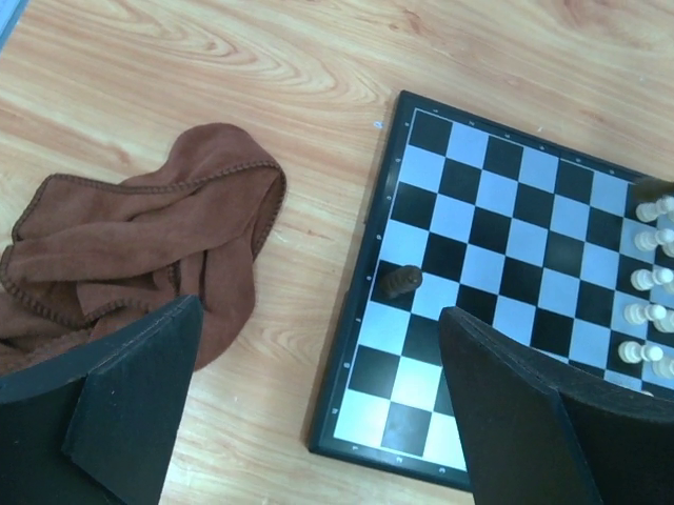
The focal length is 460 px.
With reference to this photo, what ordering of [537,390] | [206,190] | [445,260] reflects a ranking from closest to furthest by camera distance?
1. [537,390]
2. [206,190]
3. [445,260]

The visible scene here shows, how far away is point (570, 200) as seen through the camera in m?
0.372

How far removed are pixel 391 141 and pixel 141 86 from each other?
19.6 cm

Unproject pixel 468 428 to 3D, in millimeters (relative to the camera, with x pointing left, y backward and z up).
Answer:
(-34, -117, -45)

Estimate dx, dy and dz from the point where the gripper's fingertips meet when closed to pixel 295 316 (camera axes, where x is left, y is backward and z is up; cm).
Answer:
(2.4, -18.1, -2.6)

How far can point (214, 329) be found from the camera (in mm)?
297

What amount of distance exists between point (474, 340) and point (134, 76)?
0.335m

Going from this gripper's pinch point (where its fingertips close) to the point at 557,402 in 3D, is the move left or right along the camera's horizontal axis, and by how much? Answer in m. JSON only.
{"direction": "right", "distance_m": 0.042}

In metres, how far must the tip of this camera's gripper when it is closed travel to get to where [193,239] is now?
0.160

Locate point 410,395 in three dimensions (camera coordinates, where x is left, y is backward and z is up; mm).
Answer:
(-51, -317, -99)

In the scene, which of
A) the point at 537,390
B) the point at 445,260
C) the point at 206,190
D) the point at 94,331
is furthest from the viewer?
the point at 445,260

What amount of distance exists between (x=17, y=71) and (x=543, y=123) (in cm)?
42.5

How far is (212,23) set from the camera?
362 millimetres

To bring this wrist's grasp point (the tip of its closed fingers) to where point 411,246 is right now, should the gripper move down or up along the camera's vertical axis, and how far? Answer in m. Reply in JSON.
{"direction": "up", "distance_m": 0.024}

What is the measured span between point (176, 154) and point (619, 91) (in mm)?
396

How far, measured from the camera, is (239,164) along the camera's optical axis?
0.298m

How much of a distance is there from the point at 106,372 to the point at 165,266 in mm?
221

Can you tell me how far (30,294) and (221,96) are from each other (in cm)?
19.5

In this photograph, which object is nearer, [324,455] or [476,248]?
[324,455]

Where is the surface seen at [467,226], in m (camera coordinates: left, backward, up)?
(-0.099, -0.350, 0.020)

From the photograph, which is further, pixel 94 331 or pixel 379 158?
pixel 379 158

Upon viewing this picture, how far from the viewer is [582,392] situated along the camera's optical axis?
0.257 feet

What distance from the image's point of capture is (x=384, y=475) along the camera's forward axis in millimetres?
319

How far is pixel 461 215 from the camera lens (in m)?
0.351

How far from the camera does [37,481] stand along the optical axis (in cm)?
6.3

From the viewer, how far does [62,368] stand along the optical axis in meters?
0.084

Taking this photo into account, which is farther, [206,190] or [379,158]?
[379,158]
